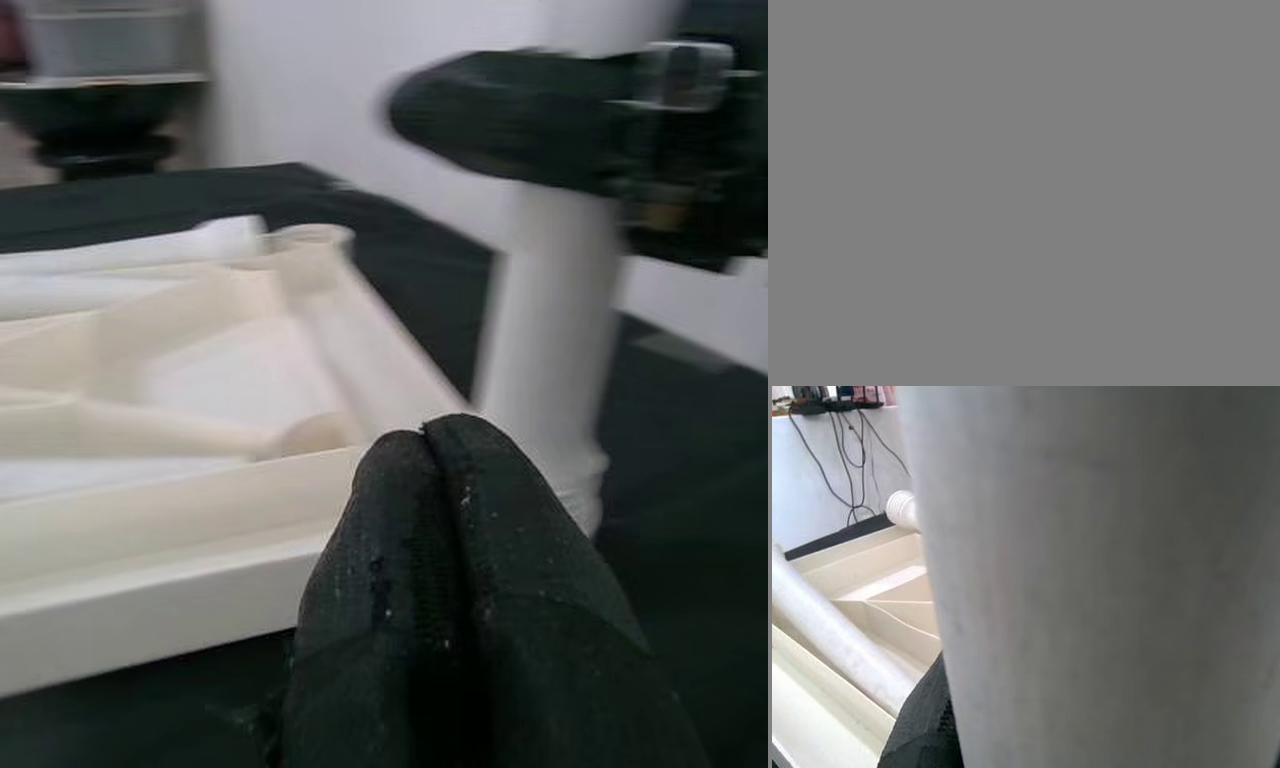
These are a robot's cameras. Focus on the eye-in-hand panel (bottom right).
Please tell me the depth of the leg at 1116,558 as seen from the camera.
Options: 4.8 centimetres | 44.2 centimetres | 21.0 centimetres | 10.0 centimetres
4.8 centimetres
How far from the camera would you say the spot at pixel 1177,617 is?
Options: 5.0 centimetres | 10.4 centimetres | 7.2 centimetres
5.0 centimetres
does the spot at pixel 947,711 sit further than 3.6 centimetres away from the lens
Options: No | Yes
Yes
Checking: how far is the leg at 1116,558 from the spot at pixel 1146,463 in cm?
1.1 centimetres
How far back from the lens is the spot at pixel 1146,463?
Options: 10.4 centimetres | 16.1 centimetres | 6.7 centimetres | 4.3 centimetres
4.3 centimetres
